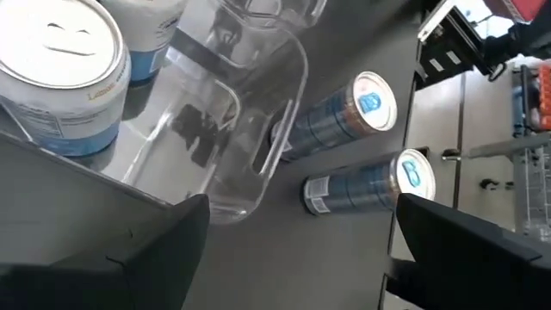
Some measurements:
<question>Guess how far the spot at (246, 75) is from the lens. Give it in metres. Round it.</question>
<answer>About 0.32 metres.</answer>
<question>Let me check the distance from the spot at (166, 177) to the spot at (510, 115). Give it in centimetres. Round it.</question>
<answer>About 403 centimetres.</answer>
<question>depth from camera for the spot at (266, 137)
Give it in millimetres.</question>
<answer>About 240 millimetres.</answer>
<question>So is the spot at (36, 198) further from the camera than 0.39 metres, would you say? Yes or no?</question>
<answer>No.</answer>
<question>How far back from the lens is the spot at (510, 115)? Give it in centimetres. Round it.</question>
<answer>About 315 centimetres.</answer>
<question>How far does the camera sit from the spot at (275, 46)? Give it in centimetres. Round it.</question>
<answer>About 27 centimetres.</answer>
